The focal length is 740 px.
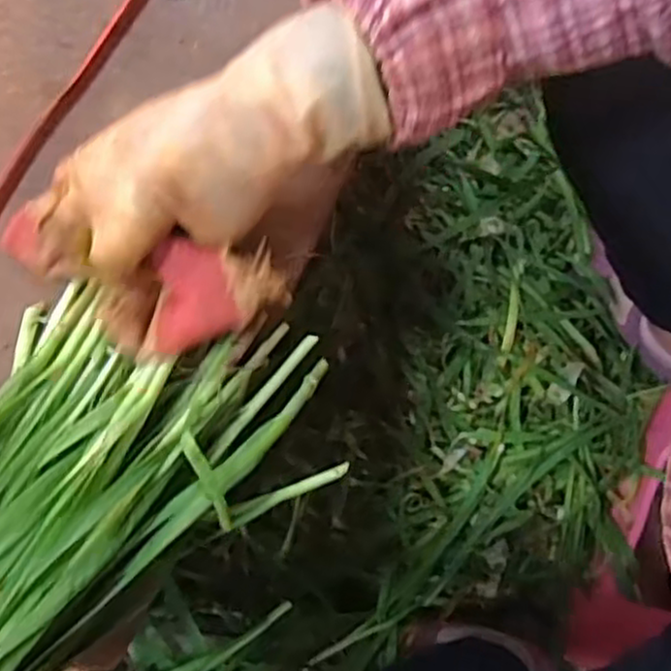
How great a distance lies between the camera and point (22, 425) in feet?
1.16

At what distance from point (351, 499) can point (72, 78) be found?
40.1 cm

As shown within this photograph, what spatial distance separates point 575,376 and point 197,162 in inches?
17.96

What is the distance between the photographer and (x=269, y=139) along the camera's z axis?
340 mm

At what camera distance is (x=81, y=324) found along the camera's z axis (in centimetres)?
38.3

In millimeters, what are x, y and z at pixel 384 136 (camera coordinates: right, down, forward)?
(23, -95, 352)

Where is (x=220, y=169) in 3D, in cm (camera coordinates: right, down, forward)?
(-5.3, -7.7, 33.8)

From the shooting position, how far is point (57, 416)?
35.8 centimetres

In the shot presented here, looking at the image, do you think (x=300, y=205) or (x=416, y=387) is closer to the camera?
(x=300, y=205)

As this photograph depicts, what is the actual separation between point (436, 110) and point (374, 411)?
0.33m

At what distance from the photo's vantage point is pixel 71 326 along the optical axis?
0.38 metres

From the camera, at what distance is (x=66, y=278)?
0.40 metres

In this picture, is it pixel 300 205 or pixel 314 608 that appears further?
pixel 314 608

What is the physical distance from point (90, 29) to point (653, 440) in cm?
60.6

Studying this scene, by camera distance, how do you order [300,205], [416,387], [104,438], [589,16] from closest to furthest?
[589,16] → [104,438] → [300,205] → [416,387]

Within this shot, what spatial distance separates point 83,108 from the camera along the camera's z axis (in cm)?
42.6

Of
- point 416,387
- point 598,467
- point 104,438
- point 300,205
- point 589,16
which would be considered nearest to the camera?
point 589,16

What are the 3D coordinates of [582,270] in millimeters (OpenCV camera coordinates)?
(247, -66, 754)

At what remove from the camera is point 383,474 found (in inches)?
25.15

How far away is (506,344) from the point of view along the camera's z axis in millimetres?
660

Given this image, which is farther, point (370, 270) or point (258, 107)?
point (370, 270)

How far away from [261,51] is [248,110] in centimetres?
3.4

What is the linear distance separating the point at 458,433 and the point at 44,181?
0.40m
